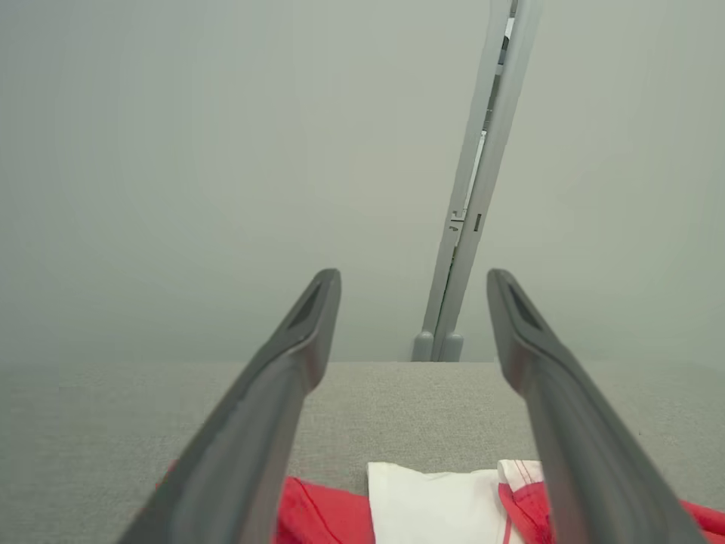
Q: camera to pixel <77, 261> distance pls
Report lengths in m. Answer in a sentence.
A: I'd estimate 0.628 m.
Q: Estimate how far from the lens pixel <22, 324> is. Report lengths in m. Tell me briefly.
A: Roughly 0.658 m.
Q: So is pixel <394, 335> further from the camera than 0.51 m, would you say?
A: Yes
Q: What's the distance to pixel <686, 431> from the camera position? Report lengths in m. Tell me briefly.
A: 0.382 m or so.
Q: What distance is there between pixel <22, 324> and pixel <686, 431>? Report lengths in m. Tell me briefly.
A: About 0.988 m, straight-line.
